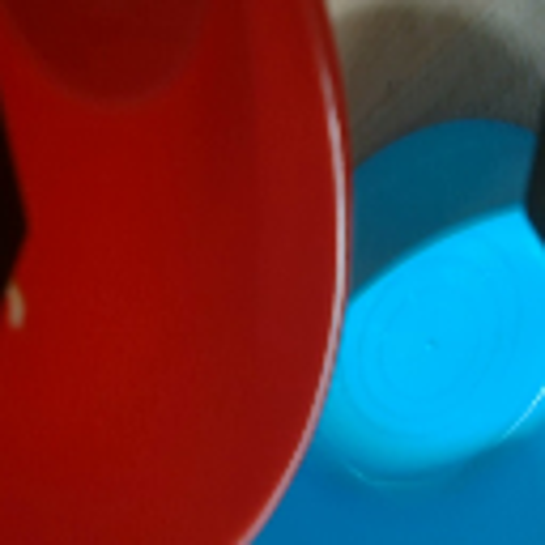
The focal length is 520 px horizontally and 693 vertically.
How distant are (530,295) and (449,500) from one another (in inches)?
2.34

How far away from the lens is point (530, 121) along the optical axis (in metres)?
0.13

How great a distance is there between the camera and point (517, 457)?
0.560ft

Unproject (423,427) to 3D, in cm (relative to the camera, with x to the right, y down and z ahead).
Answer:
(4.7, 3.7, 16.5)

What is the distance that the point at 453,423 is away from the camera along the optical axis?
0.541ft

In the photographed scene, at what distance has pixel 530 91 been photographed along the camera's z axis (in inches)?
4.94

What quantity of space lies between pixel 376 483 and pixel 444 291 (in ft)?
0.19

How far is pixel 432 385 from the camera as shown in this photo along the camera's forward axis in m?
0.16

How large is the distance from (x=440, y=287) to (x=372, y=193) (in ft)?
0.10

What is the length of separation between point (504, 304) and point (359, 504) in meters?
0.07

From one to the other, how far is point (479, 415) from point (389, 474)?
0.03 metres

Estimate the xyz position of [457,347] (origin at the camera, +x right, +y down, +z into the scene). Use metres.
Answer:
(0.053, 0.016, 0.151)

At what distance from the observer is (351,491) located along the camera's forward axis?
16.9 cm

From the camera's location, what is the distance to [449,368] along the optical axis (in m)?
0.15

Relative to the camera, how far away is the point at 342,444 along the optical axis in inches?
6.51

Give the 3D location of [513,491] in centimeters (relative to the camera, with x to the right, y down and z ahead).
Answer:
(7.7, 5.3, 17.0)

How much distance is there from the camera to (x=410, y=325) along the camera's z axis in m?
0.15

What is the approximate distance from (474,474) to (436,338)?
0.154 ft
